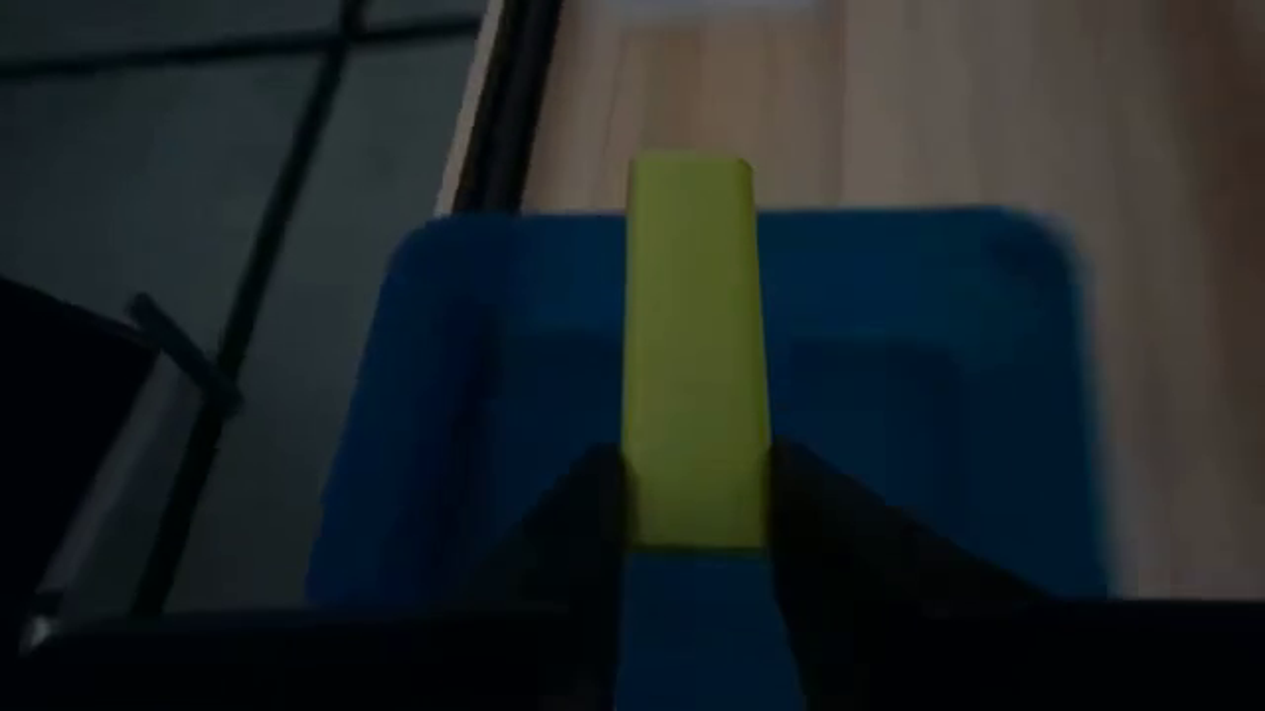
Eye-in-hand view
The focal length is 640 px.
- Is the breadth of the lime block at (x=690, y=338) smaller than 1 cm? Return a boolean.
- false
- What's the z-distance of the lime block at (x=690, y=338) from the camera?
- It's 10.5 cm away.
